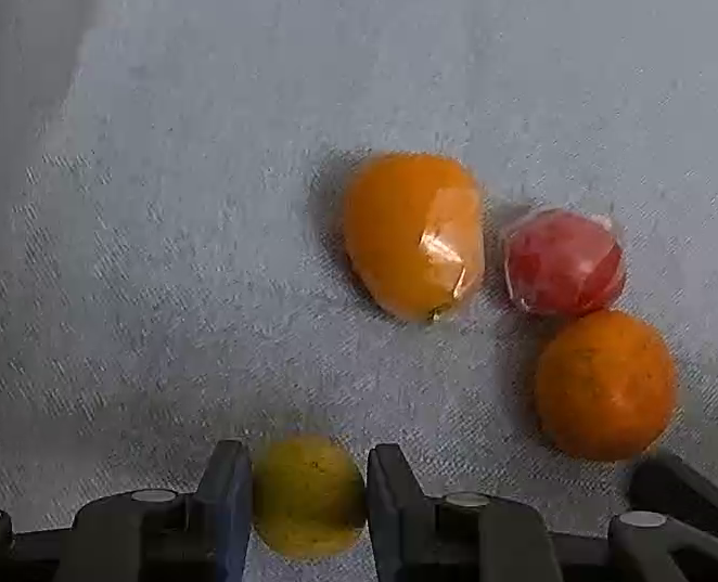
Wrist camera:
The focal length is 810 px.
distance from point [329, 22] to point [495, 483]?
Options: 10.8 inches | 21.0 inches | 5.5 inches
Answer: 5.5 inches
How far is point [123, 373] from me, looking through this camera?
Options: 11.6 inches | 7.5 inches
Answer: 7.5 inches
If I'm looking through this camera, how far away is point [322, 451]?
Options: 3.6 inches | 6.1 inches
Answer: 6.1 inches
